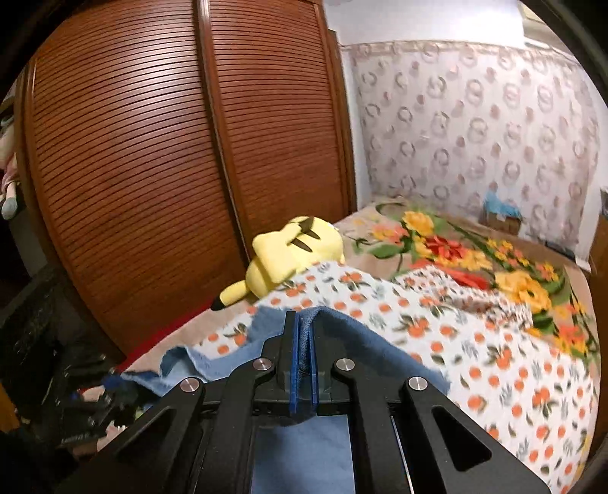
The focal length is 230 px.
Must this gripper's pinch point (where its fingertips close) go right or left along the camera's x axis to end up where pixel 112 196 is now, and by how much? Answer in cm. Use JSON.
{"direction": "left", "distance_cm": 62.0}

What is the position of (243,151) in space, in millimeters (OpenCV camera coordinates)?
(-263, -458, 901)

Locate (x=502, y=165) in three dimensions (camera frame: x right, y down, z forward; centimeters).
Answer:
(144.4, -71.0, 122.9)

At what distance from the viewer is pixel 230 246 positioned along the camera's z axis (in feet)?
3.24

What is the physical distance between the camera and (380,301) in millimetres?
374

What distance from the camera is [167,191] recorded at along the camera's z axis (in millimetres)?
712

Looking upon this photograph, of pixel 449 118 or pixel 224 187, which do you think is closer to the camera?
pixel 224 187

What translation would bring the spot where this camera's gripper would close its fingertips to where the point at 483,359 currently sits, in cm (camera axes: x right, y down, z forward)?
(23.6, 9.5, 11.0)

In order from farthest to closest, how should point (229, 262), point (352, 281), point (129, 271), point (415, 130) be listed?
point (415, 130) → point (229, 262) → point (129, 271) → point (352, 281)

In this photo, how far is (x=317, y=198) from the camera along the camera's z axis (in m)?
1.35

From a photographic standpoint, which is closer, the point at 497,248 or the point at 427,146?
the point at 497,248

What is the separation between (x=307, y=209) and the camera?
4.313 ft

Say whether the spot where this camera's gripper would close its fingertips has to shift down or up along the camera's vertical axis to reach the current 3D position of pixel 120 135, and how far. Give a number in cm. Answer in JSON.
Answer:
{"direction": "up", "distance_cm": 44.0}

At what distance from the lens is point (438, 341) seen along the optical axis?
28.6cm

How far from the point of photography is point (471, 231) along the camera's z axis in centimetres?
104.0

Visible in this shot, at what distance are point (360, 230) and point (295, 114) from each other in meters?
0.67

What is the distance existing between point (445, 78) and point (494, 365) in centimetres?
194.9

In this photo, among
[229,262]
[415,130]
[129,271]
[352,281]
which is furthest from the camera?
[415,130]

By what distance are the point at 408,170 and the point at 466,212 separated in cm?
58.4

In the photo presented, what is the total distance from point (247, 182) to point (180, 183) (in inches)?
11.95

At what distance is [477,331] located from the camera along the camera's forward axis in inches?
10.93

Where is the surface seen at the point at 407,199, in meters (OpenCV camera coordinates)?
(0.854, -0.529, 1.876)

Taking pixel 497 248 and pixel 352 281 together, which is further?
pixel 497 248

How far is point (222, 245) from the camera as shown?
3.130 feet

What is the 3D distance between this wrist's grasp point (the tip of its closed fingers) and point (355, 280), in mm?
314

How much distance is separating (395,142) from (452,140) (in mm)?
486

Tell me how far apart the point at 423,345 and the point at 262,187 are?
93.6 cm
